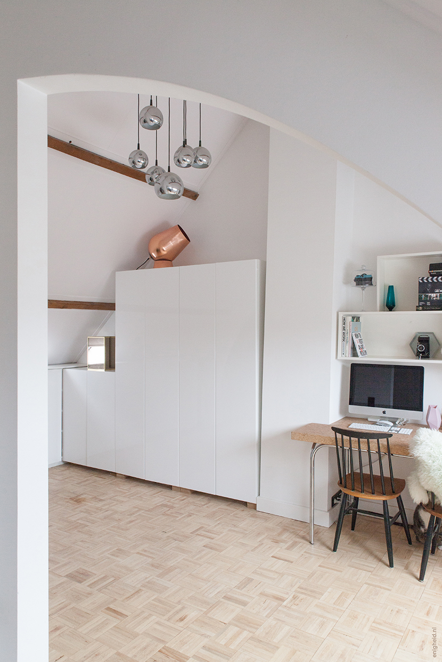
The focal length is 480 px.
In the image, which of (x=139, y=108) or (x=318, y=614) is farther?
(x=139, y=108)

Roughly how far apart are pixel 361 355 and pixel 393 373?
0.86 ft

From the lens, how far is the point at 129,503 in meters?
4.04

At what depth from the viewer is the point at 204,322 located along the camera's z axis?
4.11m

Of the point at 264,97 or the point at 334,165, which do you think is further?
the point at 334,165

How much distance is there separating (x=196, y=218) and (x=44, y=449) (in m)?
3.83

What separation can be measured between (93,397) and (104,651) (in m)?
2.88

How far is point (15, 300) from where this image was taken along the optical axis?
139 cm

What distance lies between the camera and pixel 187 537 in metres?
3.37

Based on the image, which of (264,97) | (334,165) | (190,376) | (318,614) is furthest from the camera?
(190,376)

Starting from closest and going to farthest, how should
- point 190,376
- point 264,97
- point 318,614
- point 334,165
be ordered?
point 264,97, point 318,614, point 334,165, point 190,376

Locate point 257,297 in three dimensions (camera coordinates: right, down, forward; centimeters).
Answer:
(29, -27, 383)

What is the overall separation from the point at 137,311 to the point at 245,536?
221 cm

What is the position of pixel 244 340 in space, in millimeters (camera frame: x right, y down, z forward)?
(190, 73, 3885)

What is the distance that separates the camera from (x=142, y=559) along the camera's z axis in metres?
3.08

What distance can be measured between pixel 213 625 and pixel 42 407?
1631 millimetres

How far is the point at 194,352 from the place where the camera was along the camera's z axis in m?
4.16

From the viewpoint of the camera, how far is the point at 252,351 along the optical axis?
385cm

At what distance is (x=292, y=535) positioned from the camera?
3.41 m

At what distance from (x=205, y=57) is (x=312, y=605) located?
2582 millimetres

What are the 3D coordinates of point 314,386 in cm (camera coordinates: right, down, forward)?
(70, 41, 358)

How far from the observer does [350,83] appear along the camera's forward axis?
53.3 inches

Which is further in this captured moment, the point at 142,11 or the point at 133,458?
the point at 133,458
